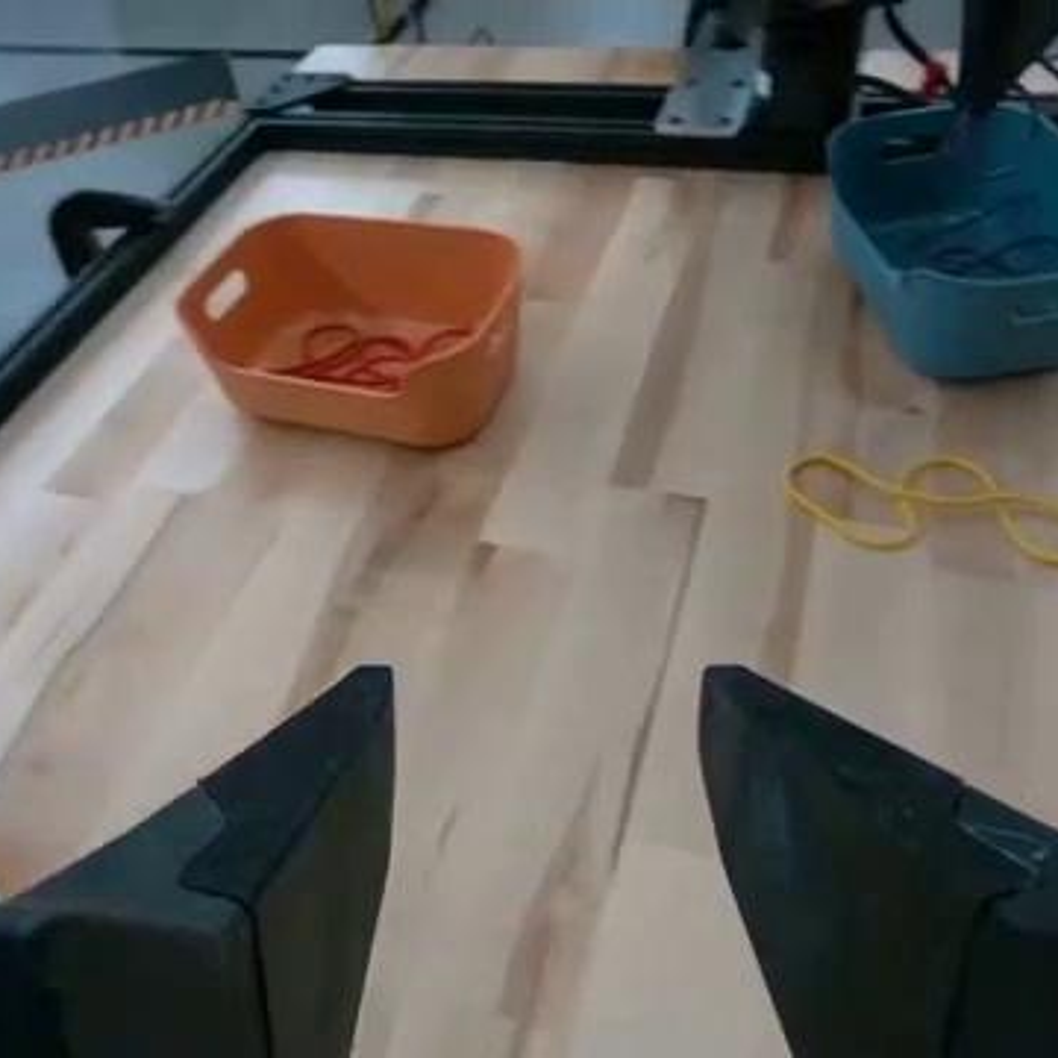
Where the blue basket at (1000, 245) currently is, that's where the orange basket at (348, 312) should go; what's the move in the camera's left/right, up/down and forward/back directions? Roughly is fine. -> 34 centimeters right, 3 centimeters up and 3 centimeters back
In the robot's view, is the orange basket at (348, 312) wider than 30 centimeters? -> no
